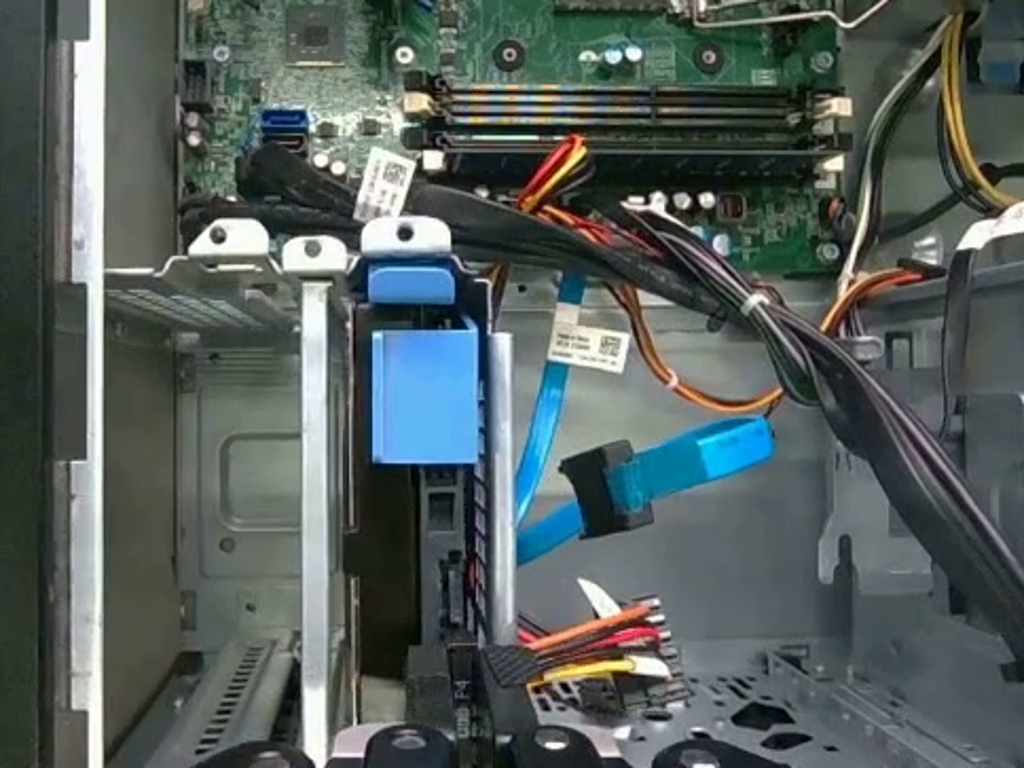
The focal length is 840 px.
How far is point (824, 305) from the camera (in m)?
0.31
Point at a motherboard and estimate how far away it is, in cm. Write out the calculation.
Location: (455, 9)
Edges: (180, 60), (836, 60)
Size in pixels = 836 - 180 = 656 px
True size: about 24.1 cm
Distance from the camera = focal length * true size / size in pixels = 840 * 24.1 / 656 = 30.9 cm
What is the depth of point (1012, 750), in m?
0.23
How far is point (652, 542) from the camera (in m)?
0.32
